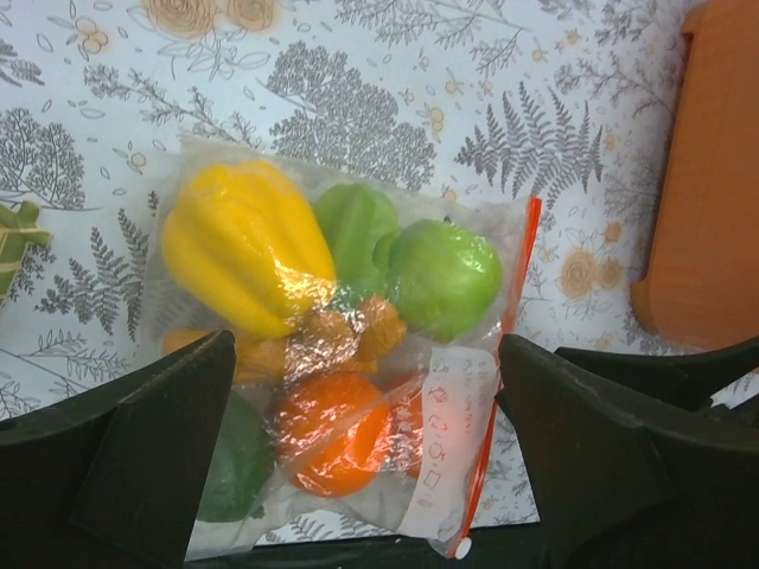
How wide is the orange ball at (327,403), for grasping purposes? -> ~6.1 centimeters
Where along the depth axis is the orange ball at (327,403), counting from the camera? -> ~25.6 centimeters
